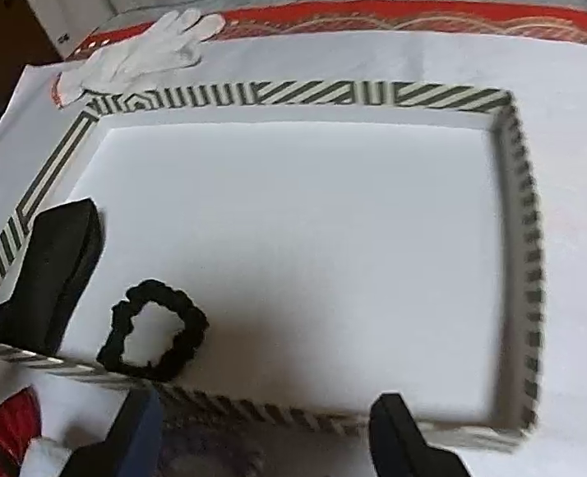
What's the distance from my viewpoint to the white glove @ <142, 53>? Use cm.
About 48.2cm.
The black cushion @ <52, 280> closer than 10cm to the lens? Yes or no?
No
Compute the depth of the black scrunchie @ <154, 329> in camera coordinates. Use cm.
Roughly 27.7cm.
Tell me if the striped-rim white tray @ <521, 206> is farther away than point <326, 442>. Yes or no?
Yes
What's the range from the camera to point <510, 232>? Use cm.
Roughly 27.5cm from the viewpoint.
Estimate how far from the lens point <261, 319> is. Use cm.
Approximately 27.0cm.
